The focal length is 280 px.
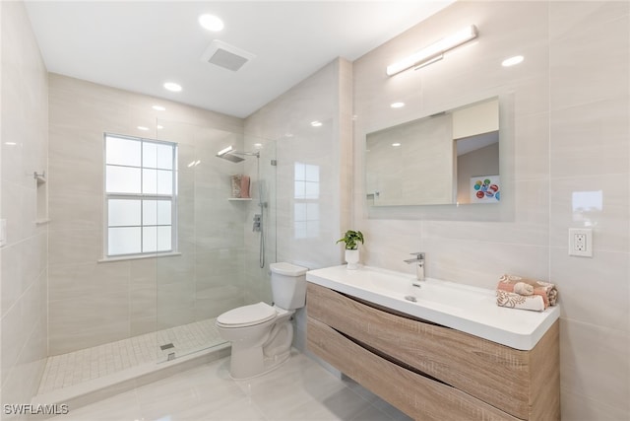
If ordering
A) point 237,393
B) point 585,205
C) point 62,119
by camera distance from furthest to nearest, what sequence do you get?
point 62,119 → point 237,393 → point 585,205

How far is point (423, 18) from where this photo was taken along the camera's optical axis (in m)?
1.78

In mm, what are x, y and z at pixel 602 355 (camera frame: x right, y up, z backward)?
(1226, -616, -1178)

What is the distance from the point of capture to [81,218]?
2.57 m

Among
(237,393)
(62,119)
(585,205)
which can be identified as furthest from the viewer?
(62,119)

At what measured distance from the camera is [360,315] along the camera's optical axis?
1.54 m

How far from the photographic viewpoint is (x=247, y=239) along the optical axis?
2.85 metres

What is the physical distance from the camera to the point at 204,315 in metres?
2.62

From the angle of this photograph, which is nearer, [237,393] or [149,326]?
[237,393]

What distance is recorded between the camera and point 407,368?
134cm

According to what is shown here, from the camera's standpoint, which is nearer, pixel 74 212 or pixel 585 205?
pixel 585 205

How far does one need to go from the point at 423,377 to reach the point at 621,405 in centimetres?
78

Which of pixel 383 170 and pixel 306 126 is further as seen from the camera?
pixel 306 126

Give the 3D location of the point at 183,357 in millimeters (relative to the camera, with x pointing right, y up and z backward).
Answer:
(-1101, -1229, -2318)

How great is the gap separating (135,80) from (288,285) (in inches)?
93.3

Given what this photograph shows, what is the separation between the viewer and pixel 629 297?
1.11m

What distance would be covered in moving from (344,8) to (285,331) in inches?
99.0

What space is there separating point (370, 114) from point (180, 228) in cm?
189

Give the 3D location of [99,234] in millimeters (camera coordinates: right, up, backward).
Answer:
(-2059, -226, -2648)

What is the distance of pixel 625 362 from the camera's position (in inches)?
44.3

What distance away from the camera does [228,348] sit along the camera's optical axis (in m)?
2.50

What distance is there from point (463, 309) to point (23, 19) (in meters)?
2.91

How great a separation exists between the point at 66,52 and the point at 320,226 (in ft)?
7.90
